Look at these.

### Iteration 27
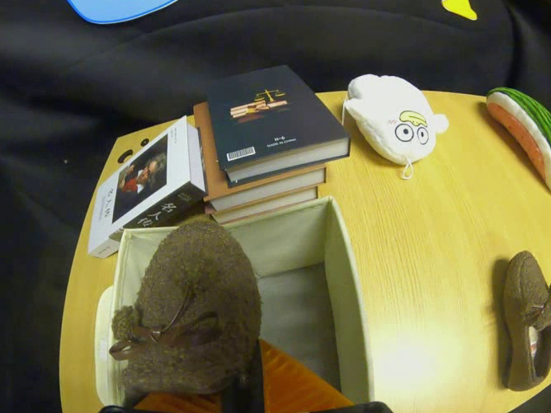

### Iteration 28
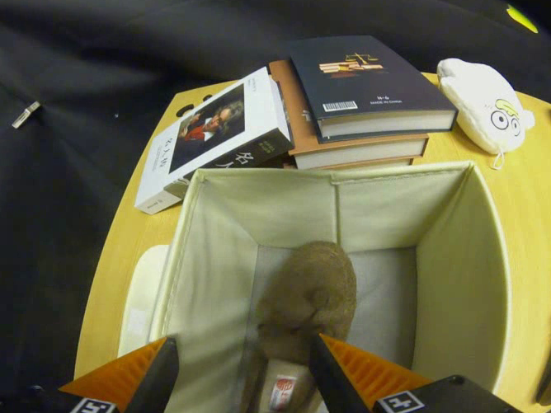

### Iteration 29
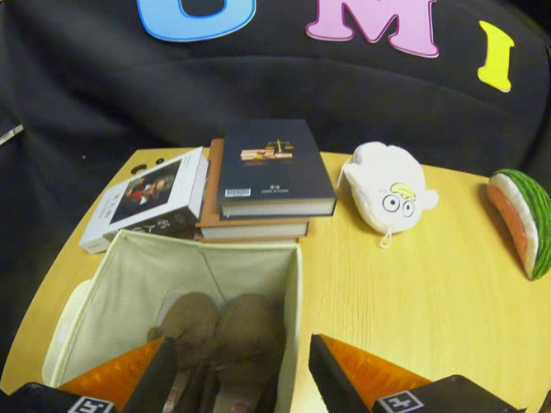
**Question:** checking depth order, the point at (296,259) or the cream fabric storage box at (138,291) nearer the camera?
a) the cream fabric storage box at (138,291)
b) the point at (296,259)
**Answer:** b

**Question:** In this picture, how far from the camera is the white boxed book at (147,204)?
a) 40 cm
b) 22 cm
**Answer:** a

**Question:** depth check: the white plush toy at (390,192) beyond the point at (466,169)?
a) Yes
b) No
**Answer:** b

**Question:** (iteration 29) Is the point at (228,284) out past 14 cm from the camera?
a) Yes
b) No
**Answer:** a

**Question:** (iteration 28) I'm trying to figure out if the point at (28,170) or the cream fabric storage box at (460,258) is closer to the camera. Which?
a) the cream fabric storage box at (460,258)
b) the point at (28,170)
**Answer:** a

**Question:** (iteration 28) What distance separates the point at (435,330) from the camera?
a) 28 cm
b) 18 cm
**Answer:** b

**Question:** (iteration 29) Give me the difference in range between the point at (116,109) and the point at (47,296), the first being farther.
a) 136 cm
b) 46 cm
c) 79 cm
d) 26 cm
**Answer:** d

